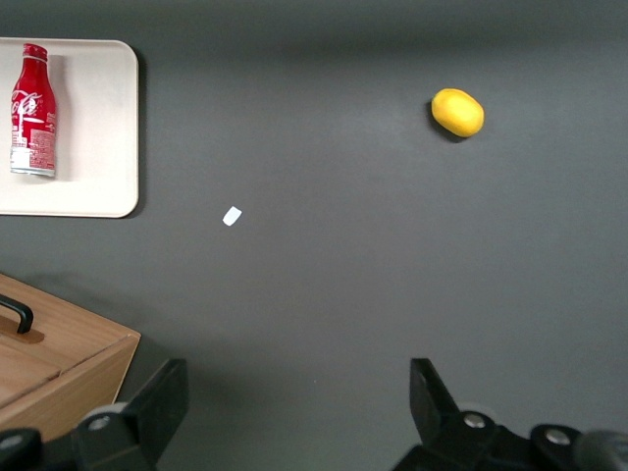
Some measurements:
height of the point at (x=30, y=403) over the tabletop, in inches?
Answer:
8.7 inches
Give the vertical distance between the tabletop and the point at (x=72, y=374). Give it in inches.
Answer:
6.1 inches
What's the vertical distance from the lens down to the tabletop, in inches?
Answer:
23.4 inches
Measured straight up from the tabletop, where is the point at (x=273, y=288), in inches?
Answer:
0.0 inches
